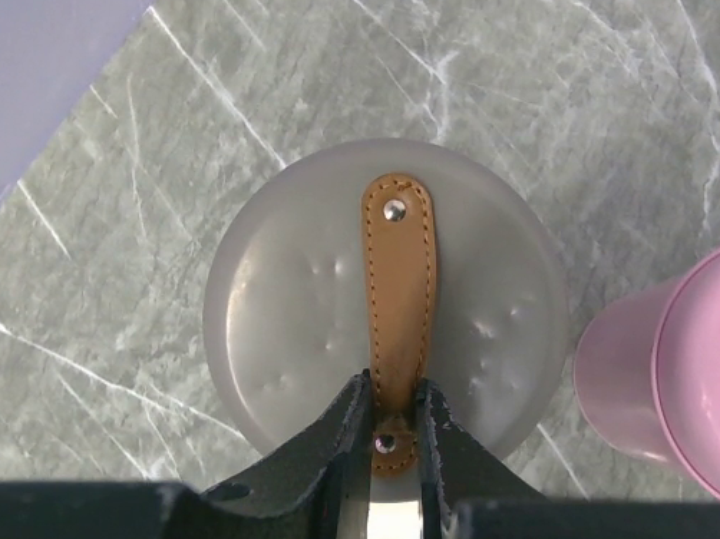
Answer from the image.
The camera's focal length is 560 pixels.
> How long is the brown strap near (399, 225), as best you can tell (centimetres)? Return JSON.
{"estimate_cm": 7.9}
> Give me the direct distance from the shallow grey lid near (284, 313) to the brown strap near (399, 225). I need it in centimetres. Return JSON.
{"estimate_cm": 4.0}
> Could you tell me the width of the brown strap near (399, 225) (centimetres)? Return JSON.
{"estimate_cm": 1.6}
